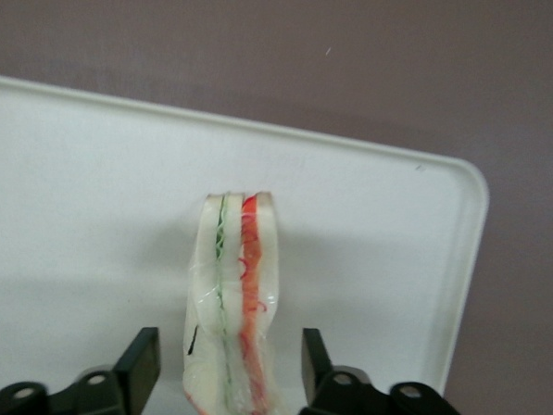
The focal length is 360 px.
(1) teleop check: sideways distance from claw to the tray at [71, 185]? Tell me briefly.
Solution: 11.3 cm to the left to line up with the tray at [71, 185].
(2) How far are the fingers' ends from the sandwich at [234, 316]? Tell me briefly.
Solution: About 3.8 cm.
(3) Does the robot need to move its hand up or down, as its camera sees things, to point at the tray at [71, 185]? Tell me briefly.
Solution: Up.
